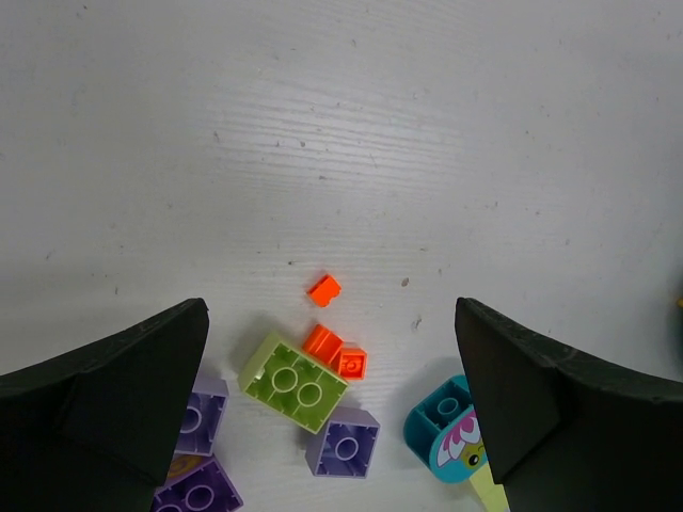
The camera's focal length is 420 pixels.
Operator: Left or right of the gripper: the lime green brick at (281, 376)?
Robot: left
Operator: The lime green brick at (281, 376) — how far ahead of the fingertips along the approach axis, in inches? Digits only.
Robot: 0.3
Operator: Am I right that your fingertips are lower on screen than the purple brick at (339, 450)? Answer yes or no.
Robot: no
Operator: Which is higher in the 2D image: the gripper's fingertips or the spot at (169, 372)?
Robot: the gripper's fingertips
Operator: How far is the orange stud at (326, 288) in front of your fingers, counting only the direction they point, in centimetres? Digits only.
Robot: 5.0
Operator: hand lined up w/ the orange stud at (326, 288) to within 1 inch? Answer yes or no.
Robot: no
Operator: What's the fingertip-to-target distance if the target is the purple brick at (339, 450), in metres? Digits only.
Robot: 0.118
